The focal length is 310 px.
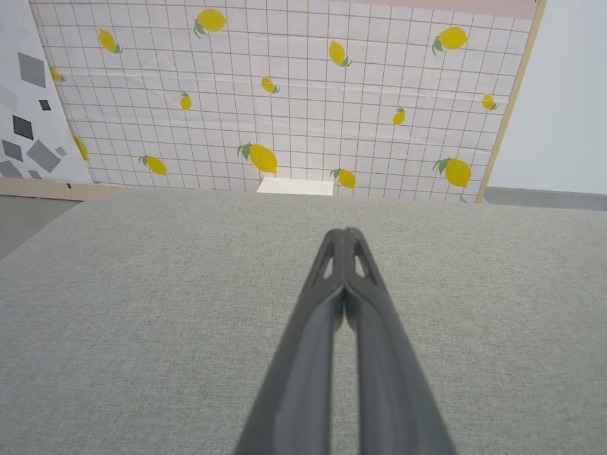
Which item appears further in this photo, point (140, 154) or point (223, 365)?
point (140, 154)

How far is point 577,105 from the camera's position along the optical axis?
2.911 feet

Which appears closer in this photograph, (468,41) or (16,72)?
(468,41)

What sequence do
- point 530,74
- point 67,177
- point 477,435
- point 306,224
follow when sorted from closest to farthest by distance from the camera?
1. point 477,435
2. point 306,224
3. point 530,74
4. point 67,177

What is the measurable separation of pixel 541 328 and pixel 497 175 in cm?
100.1

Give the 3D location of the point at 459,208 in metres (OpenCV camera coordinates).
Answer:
(0.224, -0.028, 0.421)

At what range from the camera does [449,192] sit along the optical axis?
0.93 metres

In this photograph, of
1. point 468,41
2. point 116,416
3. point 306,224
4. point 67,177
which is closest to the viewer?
point 116,416

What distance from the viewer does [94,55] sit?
0.82m

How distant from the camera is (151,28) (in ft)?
2.52

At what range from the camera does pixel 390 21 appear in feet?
2.28

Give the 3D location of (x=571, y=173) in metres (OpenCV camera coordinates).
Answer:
(0.981, -0.198, 1.014)

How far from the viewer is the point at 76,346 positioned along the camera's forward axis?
24.2cm

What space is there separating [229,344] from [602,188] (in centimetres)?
144.6

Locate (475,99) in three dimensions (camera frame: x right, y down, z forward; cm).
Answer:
(45.9, -34.4, 76.3)

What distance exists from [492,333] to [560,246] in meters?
0.19

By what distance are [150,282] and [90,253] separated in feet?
0.31

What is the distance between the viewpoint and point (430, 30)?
69.4 cm

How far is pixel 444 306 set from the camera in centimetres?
25.8

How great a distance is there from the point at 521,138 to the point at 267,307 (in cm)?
111.5

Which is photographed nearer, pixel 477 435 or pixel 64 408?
pixel 477 435

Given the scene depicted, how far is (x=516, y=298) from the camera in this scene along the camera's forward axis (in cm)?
26.3

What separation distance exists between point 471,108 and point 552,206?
0.64 m
